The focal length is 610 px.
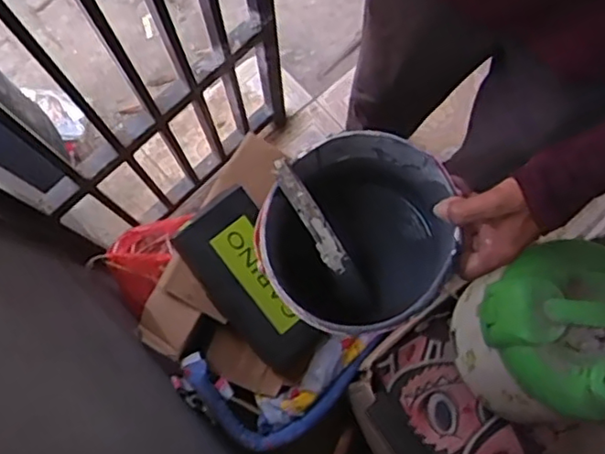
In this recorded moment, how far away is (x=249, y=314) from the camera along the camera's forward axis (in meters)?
1.036

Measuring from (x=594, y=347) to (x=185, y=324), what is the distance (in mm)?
667

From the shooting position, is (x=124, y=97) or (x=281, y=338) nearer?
(x=281, y=338)

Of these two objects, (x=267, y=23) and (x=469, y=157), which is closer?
(x=469, y=157)

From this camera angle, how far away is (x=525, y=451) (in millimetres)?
1015

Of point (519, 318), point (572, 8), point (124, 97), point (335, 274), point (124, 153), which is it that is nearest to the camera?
point (572, 8)

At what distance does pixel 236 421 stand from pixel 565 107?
754mm

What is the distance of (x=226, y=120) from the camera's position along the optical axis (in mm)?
1498

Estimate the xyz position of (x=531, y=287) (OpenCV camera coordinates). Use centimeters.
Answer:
(33.0, 8.8, 88.1)

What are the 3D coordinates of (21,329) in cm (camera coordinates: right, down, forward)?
(-35.1, 12.7, 76.5)

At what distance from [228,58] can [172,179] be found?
1.645 feet

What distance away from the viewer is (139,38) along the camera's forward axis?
1813 millimetres

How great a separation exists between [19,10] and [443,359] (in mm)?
1643

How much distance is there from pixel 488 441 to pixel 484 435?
12mm

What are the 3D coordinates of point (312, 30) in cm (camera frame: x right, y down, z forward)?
(2.7, -52.5, 163.7)

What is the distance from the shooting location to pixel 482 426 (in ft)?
3.393

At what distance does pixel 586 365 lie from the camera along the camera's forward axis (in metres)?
0.832

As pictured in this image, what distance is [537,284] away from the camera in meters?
0.884

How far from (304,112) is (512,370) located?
33.59 inches

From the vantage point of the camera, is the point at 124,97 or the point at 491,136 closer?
the point at 491,136

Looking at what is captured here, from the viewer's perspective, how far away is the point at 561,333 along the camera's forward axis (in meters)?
0.846

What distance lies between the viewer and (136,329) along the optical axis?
1.113 meters

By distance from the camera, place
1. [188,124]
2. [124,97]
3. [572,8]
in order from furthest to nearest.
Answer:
[124,97], [188,124], [572,8]
